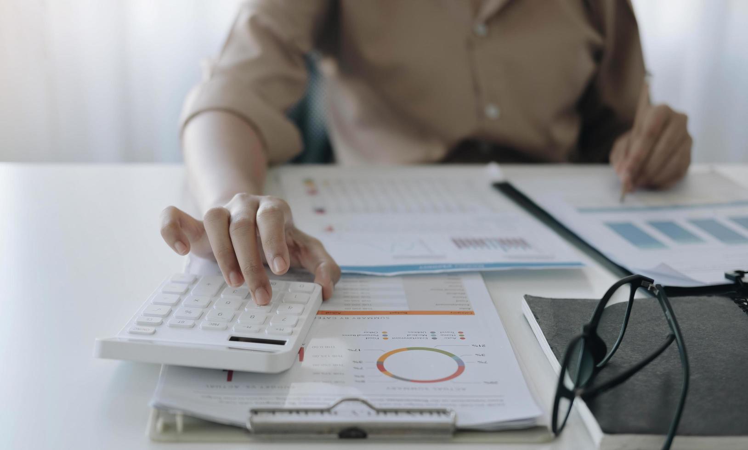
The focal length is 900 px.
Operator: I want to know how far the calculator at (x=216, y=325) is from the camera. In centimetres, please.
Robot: 53.6 cm
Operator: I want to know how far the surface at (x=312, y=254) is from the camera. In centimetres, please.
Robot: 64.1 cm
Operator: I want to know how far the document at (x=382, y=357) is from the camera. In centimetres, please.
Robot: 53.7 cm
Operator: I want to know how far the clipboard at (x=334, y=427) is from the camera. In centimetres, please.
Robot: 47.6 cm
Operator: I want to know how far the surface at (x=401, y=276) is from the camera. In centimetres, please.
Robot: 66.2 cm
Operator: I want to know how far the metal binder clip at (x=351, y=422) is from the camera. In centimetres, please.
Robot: 47.6 cm
